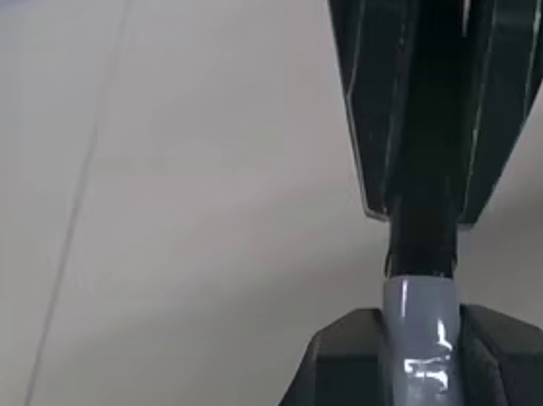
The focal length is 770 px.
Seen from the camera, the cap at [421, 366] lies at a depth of 8.6 cm.
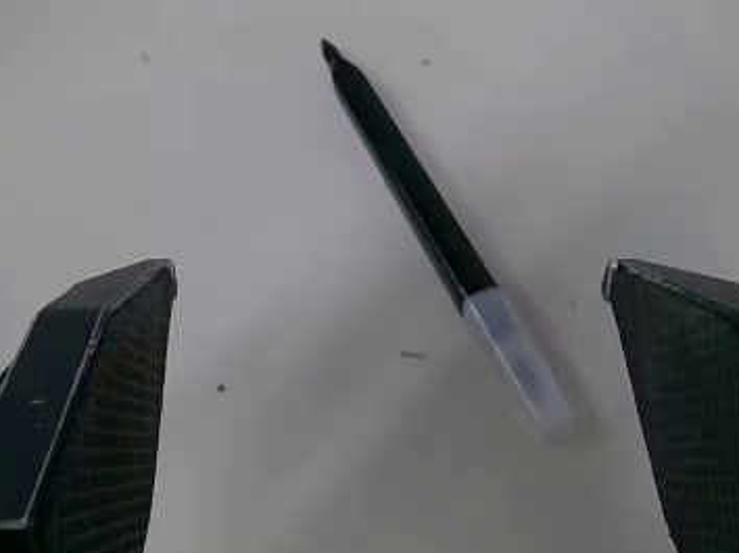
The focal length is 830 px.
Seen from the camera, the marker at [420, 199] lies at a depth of 20.8 cm.
